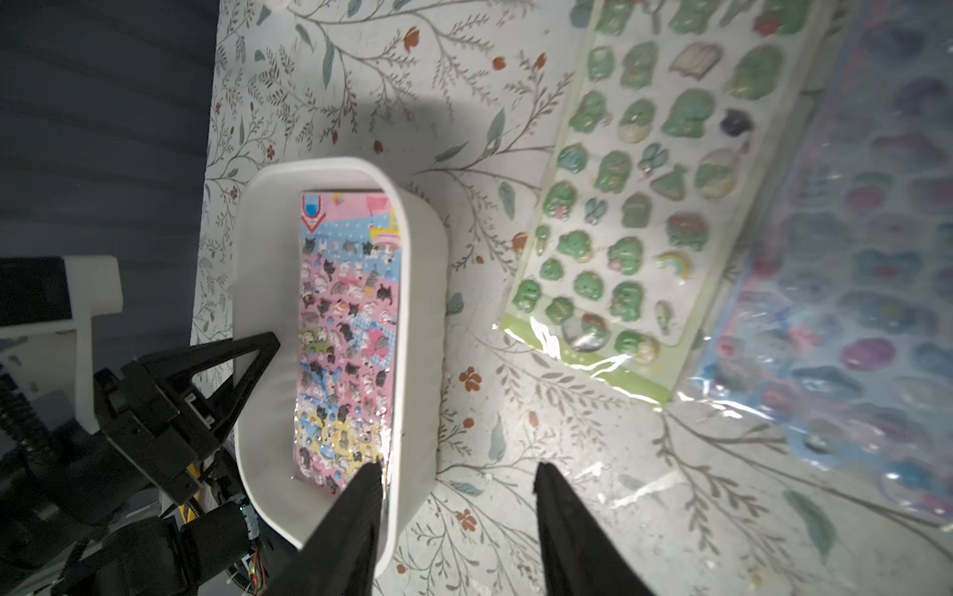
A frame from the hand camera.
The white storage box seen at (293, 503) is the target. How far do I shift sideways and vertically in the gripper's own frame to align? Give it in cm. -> 13.5 centimeters to the left, then 17.2 centimeters down
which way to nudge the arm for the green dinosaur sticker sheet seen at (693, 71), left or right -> right
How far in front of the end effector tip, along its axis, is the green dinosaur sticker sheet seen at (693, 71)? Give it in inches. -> 4.7 inches
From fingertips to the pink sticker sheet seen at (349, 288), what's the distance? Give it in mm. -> 178 millimeters
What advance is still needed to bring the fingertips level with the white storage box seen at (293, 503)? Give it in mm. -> 105 millimeters
